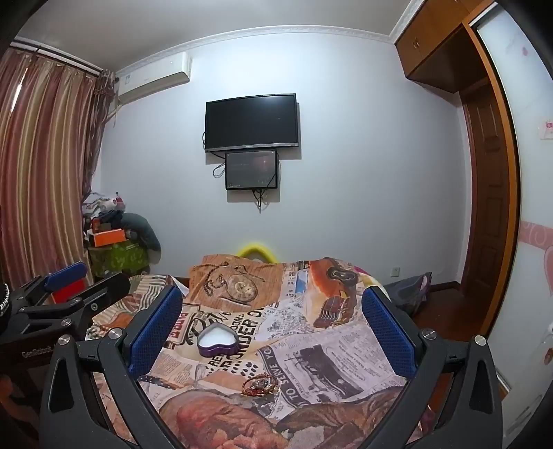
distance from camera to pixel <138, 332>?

About 7.2 centimetres from the camera.

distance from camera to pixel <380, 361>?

About 34.5 centimetres from the camera.

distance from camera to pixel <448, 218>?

About 147.4 centimetres from the camera.

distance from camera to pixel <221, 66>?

About 147.4 centimetres from the camera.

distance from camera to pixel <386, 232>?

About 157.2 centimetres from the camera.

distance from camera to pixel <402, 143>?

About 143.2 centimetres from the camera.

